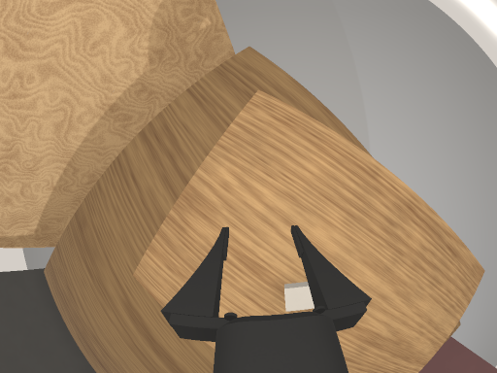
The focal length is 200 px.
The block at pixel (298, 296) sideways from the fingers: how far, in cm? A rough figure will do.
6 cm right
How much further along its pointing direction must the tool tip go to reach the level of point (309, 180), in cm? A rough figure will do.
about 12 cm
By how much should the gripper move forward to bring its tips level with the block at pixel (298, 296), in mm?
about 26 mm
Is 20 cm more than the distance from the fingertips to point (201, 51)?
no
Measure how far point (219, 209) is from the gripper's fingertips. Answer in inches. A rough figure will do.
about 6 in
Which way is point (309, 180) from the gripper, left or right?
right
